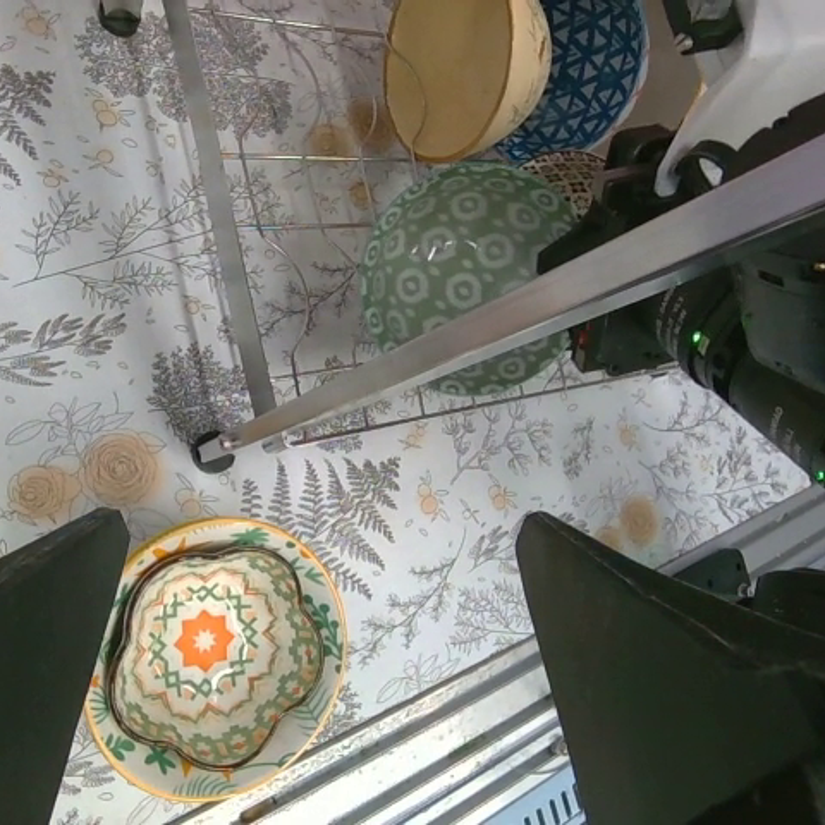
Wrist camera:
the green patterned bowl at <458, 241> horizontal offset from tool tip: 6.7cm right
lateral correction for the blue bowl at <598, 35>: Right
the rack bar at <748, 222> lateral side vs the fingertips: Right
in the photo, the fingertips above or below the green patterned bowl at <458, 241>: Below
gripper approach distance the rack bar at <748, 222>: 2.4cm
